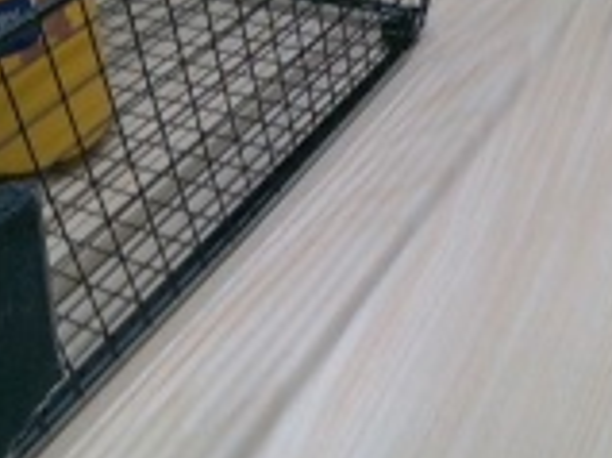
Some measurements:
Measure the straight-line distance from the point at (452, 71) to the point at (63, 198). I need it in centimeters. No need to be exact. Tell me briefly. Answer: Roughly 16 cm in a straight line.
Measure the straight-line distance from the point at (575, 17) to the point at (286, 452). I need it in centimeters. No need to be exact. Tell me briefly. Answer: Roughly 24 cm in a straight line.
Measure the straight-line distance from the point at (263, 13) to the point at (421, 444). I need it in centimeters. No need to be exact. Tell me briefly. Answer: Roughly 24 cm in a straight line.
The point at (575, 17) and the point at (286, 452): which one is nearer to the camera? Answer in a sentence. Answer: That would be the point at (286, 452).
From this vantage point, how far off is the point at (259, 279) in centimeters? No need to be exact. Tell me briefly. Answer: Somewhere near 26 cm.
